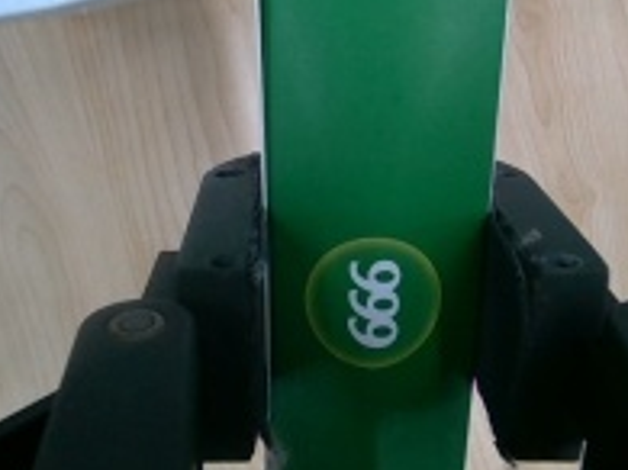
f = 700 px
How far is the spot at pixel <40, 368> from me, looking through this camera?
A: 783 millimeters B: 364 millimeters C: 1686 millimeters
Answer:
B: 364 millimeters
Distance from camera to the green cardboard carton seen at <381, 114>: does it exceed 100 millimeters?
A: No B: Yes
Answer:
A: No
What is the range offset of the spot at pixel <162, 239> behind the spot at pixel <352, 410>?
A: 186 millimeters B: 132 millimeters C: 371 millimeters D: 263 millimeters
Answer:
D: 263 millimeters
